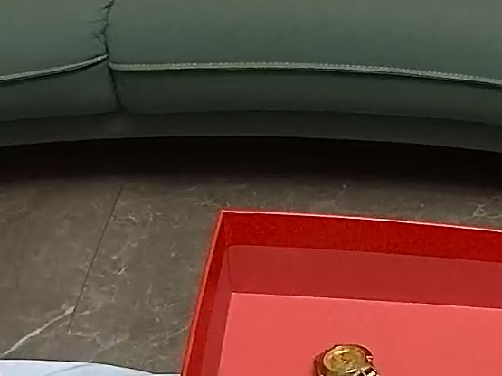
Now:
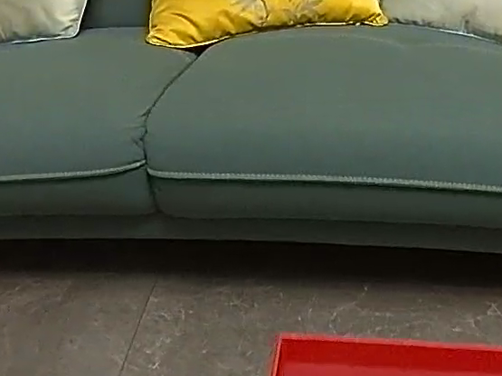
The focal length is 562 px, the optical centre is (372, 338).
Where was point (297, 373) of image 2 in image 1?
[243, 259]
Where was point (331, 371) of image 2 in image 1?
[284, 256]
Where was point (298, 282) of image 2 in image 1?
[273, 181]
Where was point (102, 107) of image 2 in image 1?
[62, 2]
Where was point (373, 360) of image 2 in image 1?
[334, 241]
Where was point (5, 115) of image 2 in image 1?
out of view
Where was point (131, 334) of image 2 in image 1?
[97, 240]
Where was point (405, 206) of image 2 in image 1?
[386, 96]
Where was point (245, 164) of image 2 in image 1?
[212, 53]
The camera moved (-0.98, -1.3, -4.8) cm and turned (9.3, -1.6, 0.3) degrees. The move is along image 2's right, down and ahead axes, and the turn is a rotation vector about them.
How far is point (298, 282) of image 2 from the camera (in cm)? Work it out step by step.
Same point in image 1: (273, 181)
Lens distortion: too large to triangulate
Depth ≈ 98.3 cm
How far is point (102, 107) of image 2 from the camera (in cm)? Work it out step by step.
Same point in image 1: (62, 2)
Lens distortion: too large to triangulate
Depth ≈ 64.6 cm
